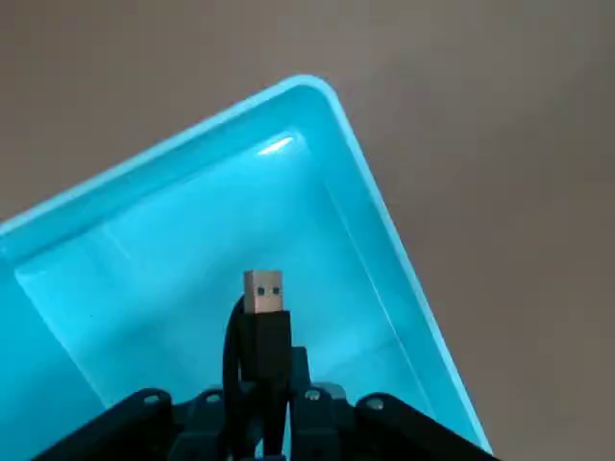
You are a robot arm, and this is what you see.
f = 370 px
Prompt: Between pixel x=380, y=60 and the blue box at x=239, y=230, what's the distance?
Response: About 5.9 inches.

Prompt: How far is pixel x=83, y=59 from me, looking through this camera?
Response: About 9.2 inches.

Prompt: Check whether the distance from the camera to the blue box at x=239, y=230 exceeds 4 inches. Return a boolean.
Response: True

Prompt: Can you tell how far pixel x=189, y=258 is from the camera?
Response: About 10.3 inches.

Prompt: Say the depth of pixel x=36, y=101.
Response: About 9.3 inches.

